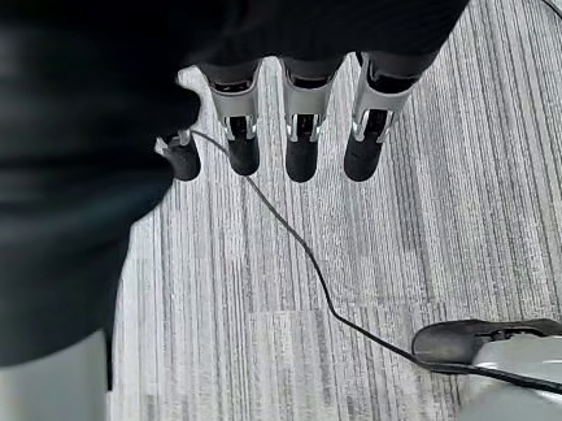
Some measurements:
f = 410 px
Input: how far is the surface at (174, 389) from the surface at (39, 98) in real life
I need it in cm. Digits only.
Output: 73.0
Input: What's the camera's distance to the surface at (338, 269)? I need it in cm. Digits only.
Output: 62.9
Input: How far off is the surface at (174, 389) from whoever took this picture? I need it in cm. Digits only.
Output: 68.6
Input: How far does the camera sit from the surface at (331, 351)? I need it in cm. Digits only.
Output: 61.1
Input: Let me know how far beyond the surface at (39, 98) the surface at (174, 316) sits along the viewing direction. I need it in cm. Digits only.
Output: 65.7
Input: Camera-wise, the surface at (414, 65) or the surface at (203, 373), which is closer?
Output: surface at (414, 65)
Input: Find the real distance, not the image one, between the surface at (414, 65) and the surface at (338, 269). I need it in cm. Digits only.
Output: 54.3
